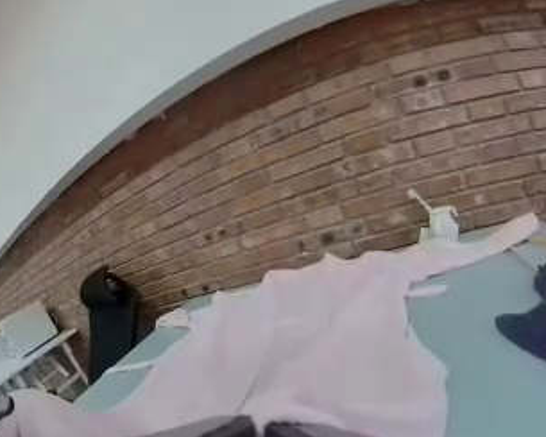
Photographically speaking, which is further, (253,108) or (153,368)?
(253,108)

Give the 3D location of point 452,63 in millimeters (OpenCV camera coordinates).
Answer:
(484, -448, 655)

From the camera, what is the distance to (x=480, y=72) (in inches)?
24.99

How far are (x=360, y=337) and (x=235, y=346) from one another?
0.256 meters

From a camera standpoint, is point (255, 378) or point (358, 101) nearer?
point (255, 378)

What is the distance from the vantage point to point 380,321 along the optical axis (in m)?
0.409

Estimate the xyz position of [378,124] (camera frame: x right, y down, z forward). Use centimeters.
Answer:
(29.2, -27.0, 74.3)

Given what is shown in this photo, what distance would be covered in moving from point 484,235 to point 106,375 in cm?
109.1

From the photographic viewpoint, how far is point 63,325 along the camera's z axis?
139.7 centimetres

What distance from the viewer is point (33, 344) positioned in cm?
115.7

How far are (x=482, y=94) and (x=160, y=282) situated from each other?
129.0 centimetres

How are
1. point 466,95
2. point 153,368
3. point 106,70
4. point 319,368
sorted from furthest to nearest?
point 106,70 > point 466,95 > point 153,368 > point 319,368

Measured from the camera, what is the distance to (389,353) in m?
0.326

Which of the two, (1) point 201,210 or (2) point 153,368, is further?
(1) point 201,210

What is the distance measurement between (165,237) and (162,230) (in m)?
0.031

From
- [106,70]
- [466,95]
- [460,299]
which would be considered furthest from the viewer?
[106,70]

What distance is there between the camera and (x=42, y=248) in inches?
51.13

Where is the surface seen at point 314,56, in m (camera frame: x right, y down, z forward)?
(0.118, -0.473, 0.760)

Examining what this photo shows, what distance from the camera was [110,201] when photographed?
1.066 metres

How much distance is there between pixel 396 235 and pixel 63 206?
4.818 ft

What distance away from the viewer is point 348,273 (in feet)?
2.157

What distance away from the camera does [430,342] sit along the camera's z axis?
0.331 m

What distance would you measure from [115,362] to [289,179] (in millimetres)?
942
